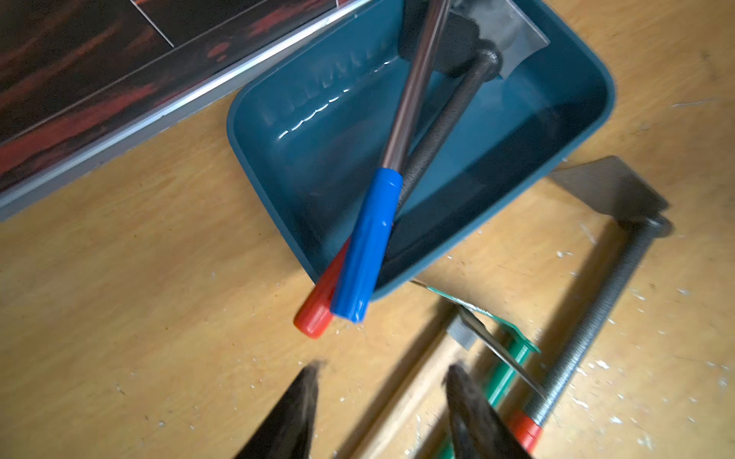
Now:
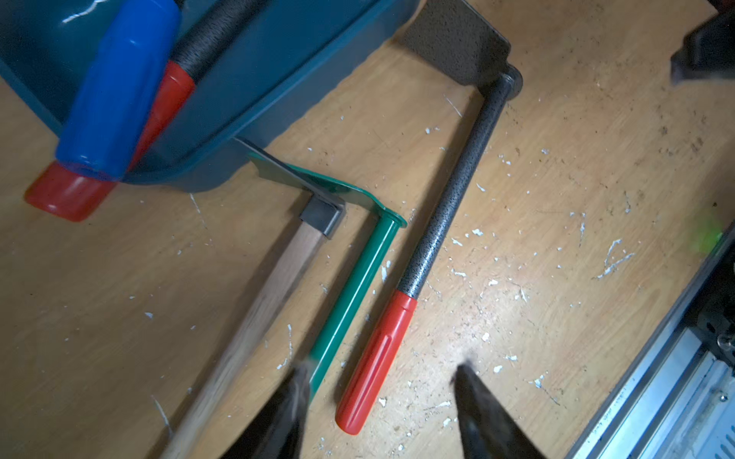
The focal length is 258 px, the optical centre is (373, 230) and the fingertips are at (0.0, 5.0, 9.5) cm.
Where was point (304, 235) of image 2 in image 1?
[447, 346]
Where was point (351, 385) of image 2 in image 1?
out of view
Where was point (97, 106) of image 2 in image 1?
[361, 274]
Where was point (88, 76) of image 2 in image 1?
[356, 250]
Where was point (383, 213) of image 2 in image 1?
[518, 339]
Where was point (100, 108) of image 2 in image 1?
[363, 276]
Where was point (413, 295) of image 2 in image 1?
[540, 423]
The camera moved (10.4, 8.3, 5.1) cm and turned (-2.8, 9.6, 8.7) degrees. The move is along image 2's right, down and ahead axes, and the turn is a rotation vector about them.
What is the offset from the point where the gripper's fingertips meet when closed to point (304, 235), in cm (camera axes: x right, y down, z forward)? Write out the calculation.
Match in image 1: (447, 346)
Lens distortion: small
Corrected for the turn = (447, 346) rotated by (2.8, -9.6, -8.7) degrees = (416, 319)
Parallax in x = 416 - 304 = 112 px
Pixels from centre = 416 - 373 = 43 px
Depth = (focal length × move right - pixels from centre × move ahead) / parallax = (258 × 10.4 - 43 × 5.1) / 112 = (2683.2 - 219.3) / 112 = 2463.9 / 112 = 22.0 cm
Right of the camera = (x - centre x) × depth / focal length = (304 - 373) × 22.0 / 258 = -5.9 cm
Down from the camera = (y - centre y) × depth / focal length = (235 - 230) × 22.0 / 258 = 0.4 cm
From the fingertips = (right, down, depth) - fingertips = (-5.9, 0.4, 22.0) - (0.0, 5.0, 9.5) = (-5.9, -4.6, 12.5) cm
Between the fingers? no
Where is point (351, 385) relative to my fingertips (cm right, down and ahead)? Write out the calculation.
Match in image 1: out of view, so can't triangulate
Depth by eye ≈ 21.8 cm
Right of the camera ≈ -1.8 cm
Down from the camera ≈ 12.3 cm
From the fingertips = (right, down, depth) - fingertips = (-1.8, 12.3, 21.8) - (0.0, 5.0, 9.5) = (-1.8, 7.3, 12.3) cm
Between the fingers? no
